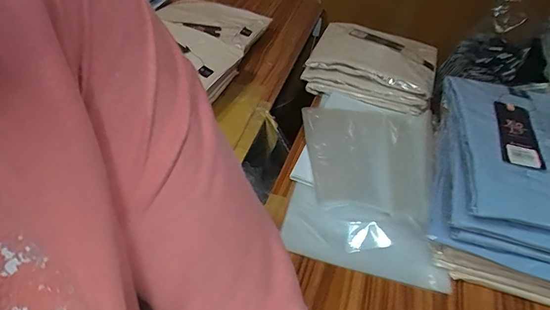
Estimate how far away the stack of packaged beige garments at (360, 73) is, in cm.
81.6
